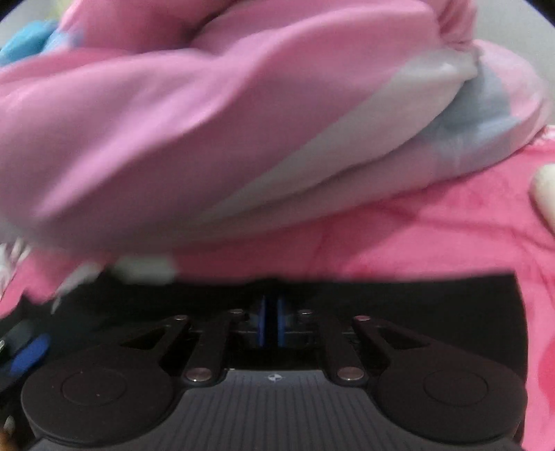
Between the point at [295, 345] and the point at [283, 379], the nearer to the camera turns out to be the point at [283, 379].
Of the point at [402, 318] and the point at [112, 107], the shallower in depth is the point at [112, 107].
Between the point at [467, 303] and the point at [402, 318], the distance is 3.9 centimetres.
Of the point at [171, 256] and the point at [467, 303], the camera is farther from the point at [171, 256].
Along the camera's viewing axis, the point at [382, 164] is 14.0 centimetres out.
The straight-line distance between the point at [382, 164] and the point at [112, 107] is 13.8 centimetres.
